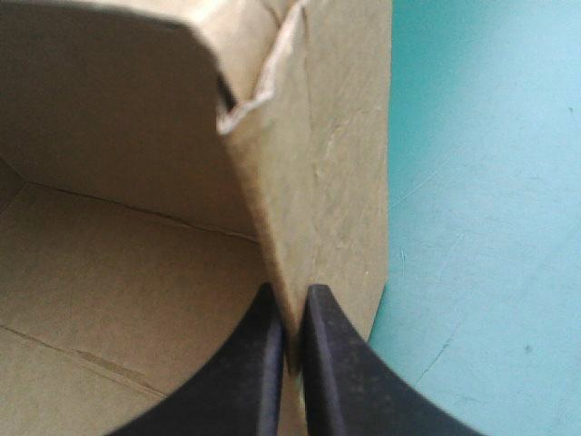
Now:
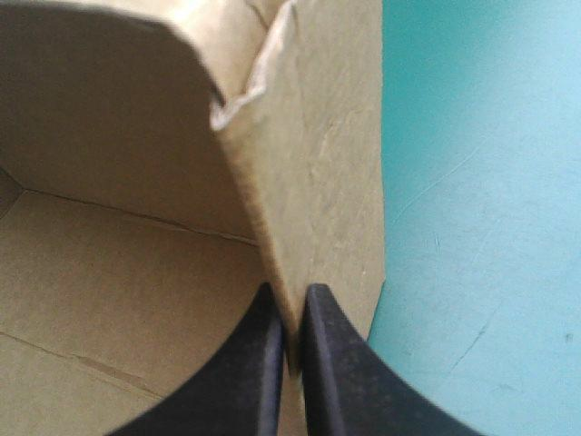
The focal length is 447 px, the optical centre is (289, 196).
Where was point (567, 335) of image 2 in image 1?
[527, 347]
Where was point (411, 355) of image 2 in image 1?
hidden
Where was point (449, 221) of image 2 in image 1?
[418, 233]
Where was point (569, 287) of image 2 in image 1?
[531, 300]
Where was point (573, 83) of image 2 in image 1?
[539, 101]
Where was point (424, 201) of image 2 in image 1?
[394, 213]
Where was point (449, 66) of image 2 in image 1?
[422, 82]
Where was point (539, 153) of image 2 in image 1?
[505, 168]
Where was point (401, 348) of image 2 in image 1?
hidden
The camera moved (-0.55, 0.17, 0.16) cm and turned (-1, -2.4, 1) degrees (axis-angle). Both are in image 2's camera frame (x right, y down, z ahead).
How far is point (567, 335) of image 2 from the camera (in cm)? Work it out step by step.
Match in image 1: (527, 347)
Lens distortion: small
With the camera's turn undone = (527, 347) rotated by (1, 2.4, -1) degrees = (553, 337)
Parallax in x = 553 - 567 = -14 px
Pixels from centre = 553 - 289 = 264 px
Depth = (focal length * move right - pixels from centre * move ahead) / parallax = (447 * (-0.55) - 264 * 0.16) / (-14) = (-245.85 - 42.24) / (-14) = -288.09 / (-14) = 20.6 cm
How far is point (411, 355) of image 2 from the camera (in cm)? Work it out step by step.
Match in image 1: hidden, so can't triangulate
Depth ~ 22.5 cm
